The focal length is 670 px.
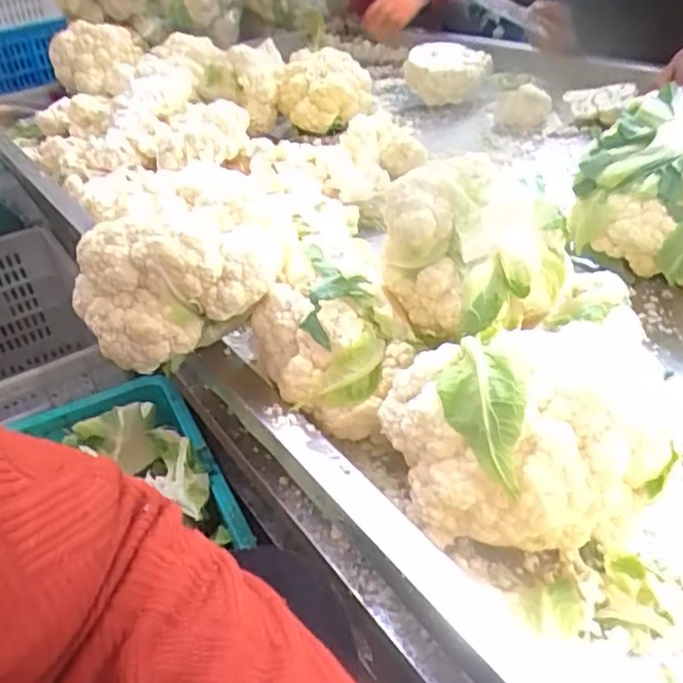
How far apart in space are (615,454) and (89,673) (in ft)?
0.995

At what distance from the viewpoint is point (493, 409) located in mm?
393

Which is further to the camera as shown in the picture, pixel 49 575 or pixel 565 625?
pixel 565 625

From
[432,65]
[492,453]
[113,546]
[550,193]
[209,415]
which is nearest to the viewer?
[113,546]

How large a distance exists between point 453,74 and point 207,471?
94.5 centimetres

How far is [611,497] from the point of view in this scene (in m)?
0.408

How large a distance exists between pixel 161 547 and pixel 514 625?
223 millimetres

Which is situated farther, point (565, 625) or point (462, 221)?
point (462, 221)

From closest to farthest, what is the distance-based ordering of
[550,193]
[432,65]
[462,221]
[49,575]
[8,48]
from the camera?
[49,575]
[462,221]
[550,193]
[432,65]
[8,48]

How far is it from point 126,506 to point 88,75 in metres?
1.439

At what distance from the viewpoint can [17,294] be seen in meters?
1.327

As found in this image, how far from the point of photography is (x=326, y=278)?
20.60 inches

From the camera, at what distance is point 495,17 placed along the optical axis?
1820 mm

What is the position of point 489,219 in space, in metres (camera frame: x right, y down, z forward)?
(0.109, -0.090, 0.493)

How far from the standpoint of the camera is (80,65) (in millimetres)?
1534

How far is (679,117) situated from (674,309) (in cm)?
20.1

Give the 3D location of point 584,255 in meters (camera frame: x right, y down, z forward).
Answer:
(0.290, -0.103, 0.803)

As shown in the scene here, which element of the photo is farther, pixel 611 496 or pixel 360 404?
pixel 360 404

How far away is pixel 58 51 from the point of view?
5.110 feet

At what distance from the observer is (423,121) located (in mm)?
1318

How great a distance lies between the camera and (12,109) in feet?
4.586

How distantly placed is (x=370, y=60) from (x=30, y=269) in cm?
91.7

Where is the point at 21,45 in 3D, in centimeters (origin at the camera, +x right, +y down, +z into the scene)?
(-79.8, -74.0, 167.9)
